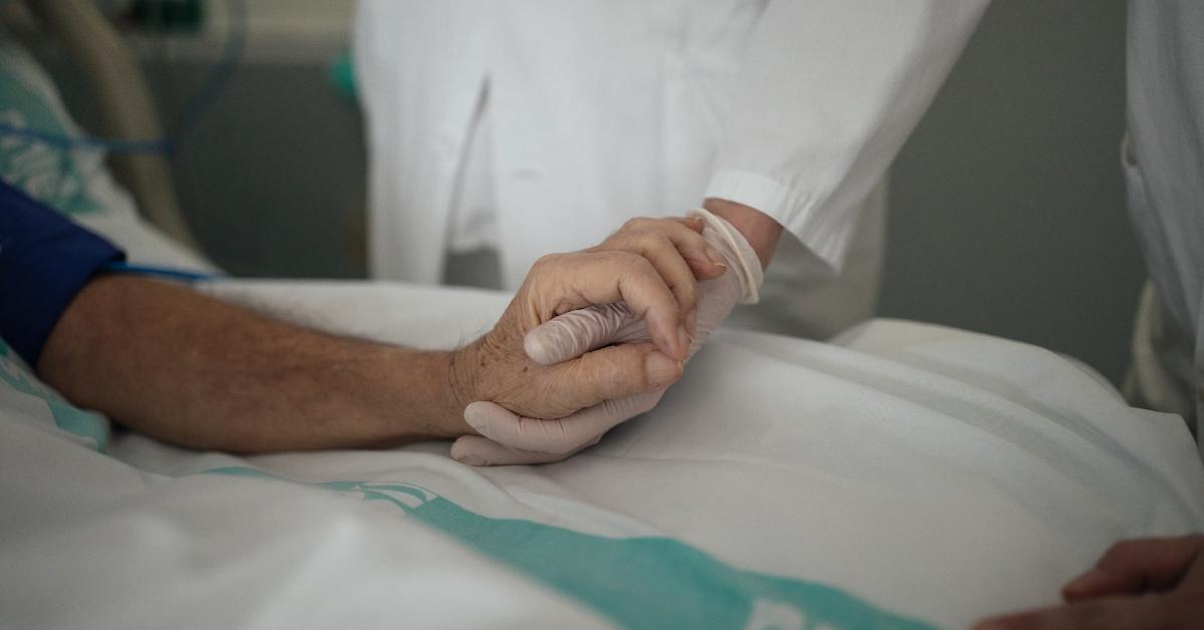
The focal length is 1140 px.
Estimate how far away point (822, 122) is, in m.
0.73
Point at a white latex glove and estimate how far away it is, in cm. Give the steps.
Location: (591, 336)
Edges: (464, 461), (750, 247)
Apparent size = sqrt((750 - 464)^2 + (461 - 247)^2) = 357 px
Physical size ≈ 20.0 cm
Distance = focal length * physical size / apparent size = 1140 * 20.0 / 357 = 63.9 cm
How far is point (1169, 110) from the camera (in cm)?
68.7
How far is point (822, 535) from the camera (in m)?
0.55
